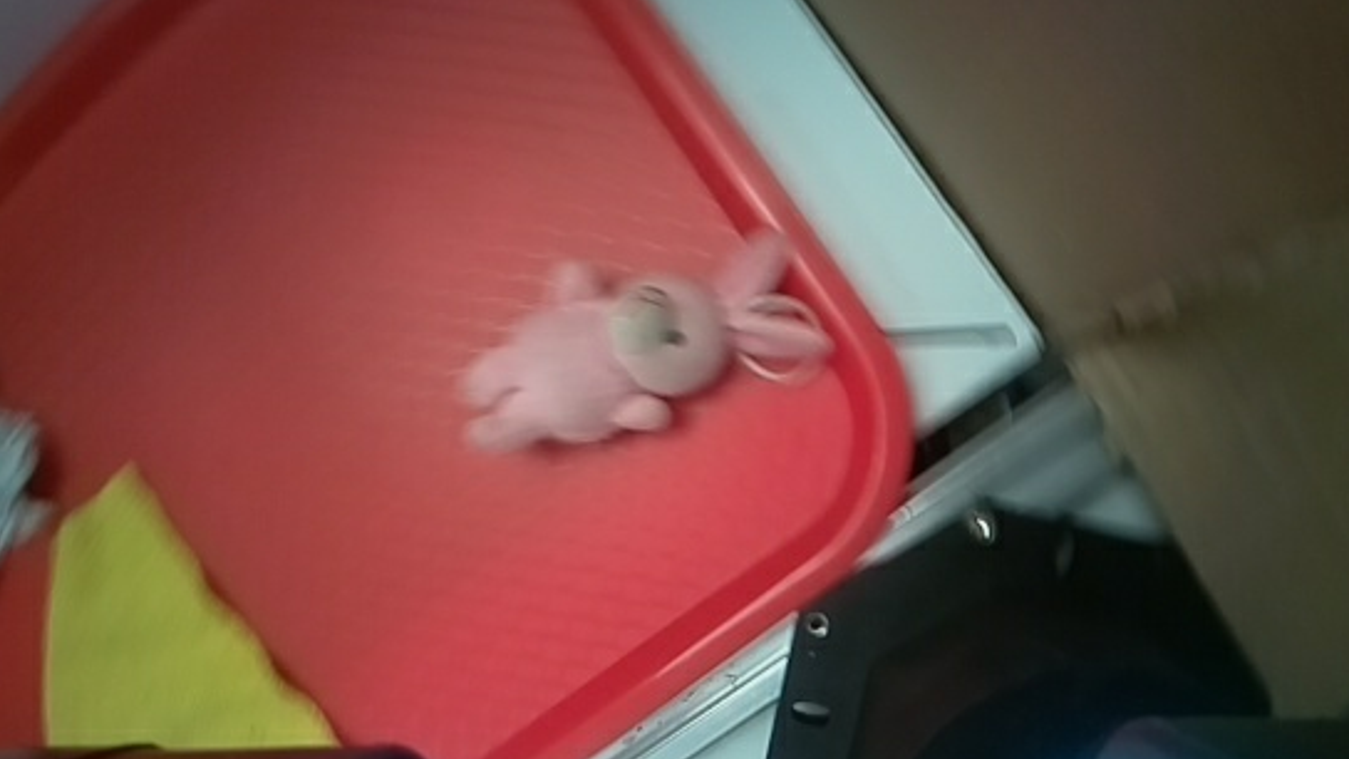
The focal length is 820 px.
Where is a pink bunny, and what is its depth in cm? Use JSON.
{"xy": [596, 365], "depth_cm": 24.0}
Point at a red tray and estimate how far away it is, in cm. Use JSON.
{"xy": [321, 150], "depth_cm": 26.7}
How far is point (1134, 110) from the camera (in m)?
0.160
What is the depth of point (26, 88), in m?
0.261
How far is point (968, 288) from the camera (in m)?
0.267
